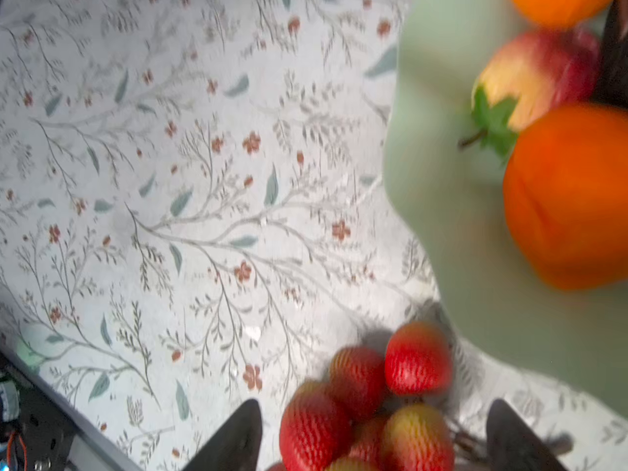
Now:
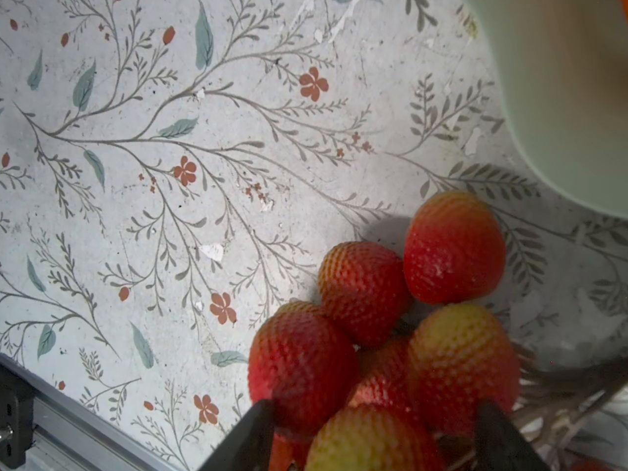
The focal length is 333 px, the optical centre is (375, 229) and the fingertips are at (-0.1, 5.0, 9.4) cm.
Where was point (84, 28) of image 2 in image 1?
[190, 165]
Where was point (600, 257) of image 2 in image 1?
[518, 375]
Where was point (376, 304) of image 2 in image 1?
[365, 392]
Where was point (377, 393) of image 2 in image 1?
[362, 455]
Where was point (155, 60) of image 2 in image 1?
[235, 194]
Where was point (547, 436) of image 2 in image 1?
out of view
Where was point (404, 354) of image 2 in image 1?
[383, 431]
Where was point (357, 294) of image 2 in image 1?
[354, 382]
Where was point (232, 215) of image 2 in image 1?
[272, 308]
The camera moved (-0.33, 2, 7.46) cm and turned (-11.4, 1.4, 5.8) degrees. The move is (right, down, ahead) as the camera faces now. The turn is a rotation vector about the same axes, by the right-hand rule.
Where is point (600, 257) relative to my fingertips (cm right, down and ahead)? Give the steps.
Match in image 1: (518, 375)
Lens distortion: small
Without the rotation = (518, 375) rotated by (11.4, -1.4, -5.8) degrees = (510, 287)
Disparity in x = 510 - 600 = -90 px
Pixels from centre = 510 - 375 = 135 px
Depth = (focal length * move right - pixels from centre * move ahead) / disparity = (333 * (-0.33) - 135 * 7.46) / (-90) = (-109.89 - 1007.1) / (-90) = -1116.99 / (-90) = 12.4 cm
Right of the camera = (x - centre x) * depth / focal length = (600 - 375) * 12.4 / 333 = 8.4 cm
Down from the camera = (y - centre y) * depth / focal length = (257 - 229) * 12.4 / 333 = 1.0 cm
From the fingertips = (right, down, depth) - fingertips = (8.4, 1.0, 12.4) - (-0.1, 5.0, 9.4) = (8.5, -4.0, 3.0) cm
If I closed now, would that point be between the fingertips? no
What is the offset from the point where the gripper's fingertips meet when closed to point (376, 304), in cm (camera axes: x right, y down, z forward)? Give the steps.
Match in image 1: (365, 392)
Lens distortion: small, but non-square pixels can throw off triangulation
Estimated depth ~ 12.1 cm
Right of the camera = (x - centre x) * depth / focal length = (376 - 375) * 12.1 / 333 = 0.0 cm
Down from the camera = (y - centre y) * depth / focal length = (304 - 229) * 12.1 / 333 = 2.7 cm
From the fingertips = (right, down, depth) - fingertips = (0.0, 2.7, 12.1) - (-0.1, 5.0, 9.4) = (0.1, -2.3, 2.7) cm
If I closed now, would that point be between the fingertips? no
